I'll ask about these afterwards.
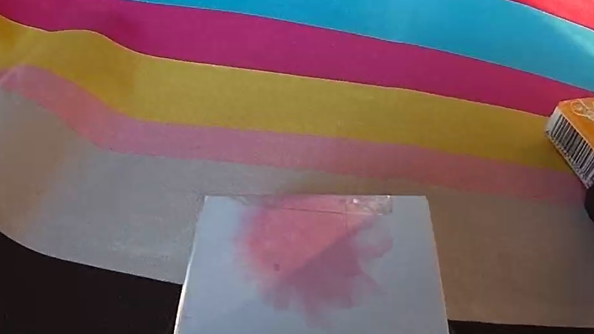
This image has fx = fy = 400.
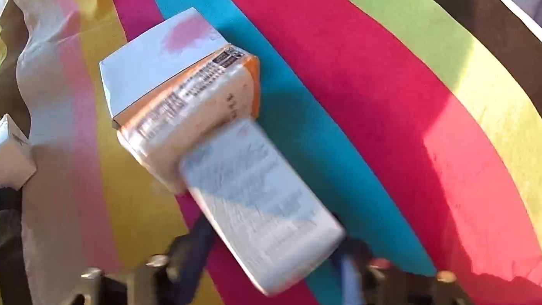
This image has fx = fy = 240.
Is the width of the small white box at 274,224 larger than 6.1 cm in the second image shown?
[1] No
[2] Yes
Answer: 1
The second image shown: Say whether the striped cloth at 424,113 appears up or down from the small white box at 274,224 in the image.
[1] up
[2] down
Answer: 1
